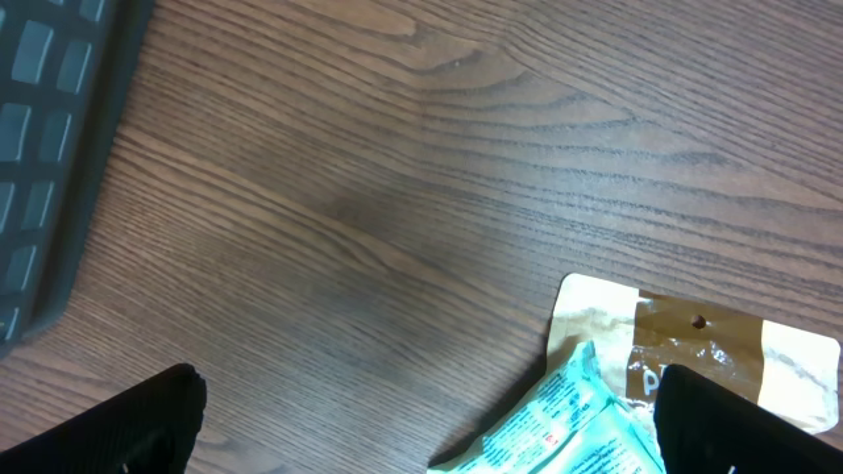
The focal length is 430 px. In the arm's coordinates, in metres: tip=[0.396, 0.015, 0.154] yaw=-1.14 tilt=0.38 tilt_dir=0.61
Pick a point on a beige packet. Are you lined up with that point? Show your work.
Beige packet: pixel (768, 360)
Spot straight below the gripper: (439, 272)
Offset right in the picture: about 0.185 m
Offset up in the picture: about -0.044 m
Picture right, in the arm's axes = (cos(yaw), sin(yaw)) = (cos(-1.14), sin(-1.14)) = (0.418, -0.909)
Picture up, in the arm's axes = (-sin(yaw), cos(yaw)) = (0.909, 0.418)
Move = offset right * picture right + offset up * picture up = 0.185 * (0.418, -0.909) + (-0.044) * (0.909, 0.418) = (0.037, -0.187) m
New position = tip + move = (0.396, 0.015) + (0.037, -0.187) = (0.433, -0.172) m
Distance to move = sqrt(0.037^2 + (-0.187)^2) = 0.191 m
Lined up (within 0.02 m)? 0.191 >= 0.02, so no
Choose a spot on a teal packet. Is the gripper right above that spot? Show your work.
Teal packet: pixel (569, 432)
Spot straight below the gripper: (439, 272)
Offset right in the picture: about 0.070 m
Offset up in the picture: about -0.077 m
Picture right, in the arm's axes = (cos(yaw), sin(yaw)) = (cos(-1.14), sin(-1.14)) = (0.418, -0.909)
Picture up, in the arm's axes = (-sin(yaw), cos(yaw)) = (0.909, 0.418)
Move = offset right * picture right + offset up * picture up = 0.070 * (0.418, -0.909) + (-0.077) * (0.909, 0.418) = (-0.041, -0.096) m
New position = tip + move = (0.396, 0.015) + (-0.041, -0.096) = (0.355, -0.081) m
Distance to move = sqrt((-0.041)^2 + (-0.096)^2) = 0.104 m
Lined up (within 0.02 m)? 0.104 >= 0.02, so no
